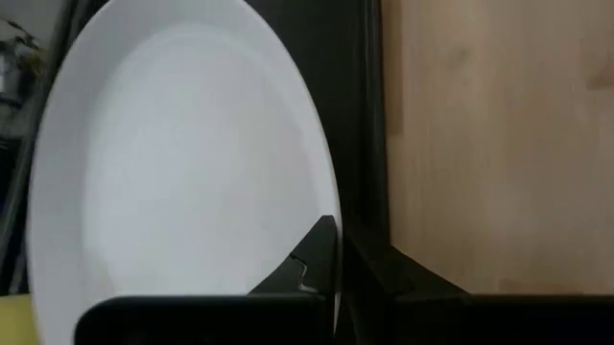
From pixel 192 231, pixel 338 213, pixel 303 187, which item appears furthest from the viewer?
pixel 192 231

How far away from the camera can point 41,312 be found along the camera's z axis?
18.2 centimetres

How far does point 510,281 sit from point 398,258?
108mm

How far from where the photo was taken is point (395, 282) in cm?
6.3

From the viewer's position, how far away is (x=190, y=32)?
0.531ft

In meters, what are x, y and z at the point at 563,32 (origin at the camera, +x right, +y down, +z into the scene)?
(0.132, -0.075, 0.161)

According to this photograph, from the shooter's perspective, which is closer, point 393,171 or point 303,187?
point 303,187

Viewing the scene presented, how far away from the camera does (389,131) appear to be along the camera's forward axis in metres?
0.19

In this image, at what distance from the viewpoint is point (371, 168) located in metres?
0.18

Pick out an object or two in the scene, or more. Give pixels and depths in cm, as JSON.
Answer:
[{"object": "wooden table", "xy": [499, 144], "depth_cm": 16.2}, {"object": "white plate", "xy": [182, 164], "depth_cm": 17.3}, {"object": "black tray", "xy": [360, 114], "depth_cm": 19.8}]

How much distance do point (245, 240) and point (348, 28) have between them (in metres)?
0.16

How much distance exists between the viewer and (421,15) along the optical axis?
0.20 m

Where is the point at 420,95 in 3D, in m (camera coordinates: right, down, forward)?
(0.067, -0.049, 0.186)

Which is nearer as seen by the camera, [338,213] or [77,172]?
[338,213]

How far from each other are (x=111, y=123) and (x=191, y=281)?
0.12m

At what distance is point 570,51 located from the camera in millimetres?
157

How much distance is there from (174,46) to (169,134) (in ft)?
0.16

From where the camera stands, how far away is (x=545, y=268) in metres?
0.14
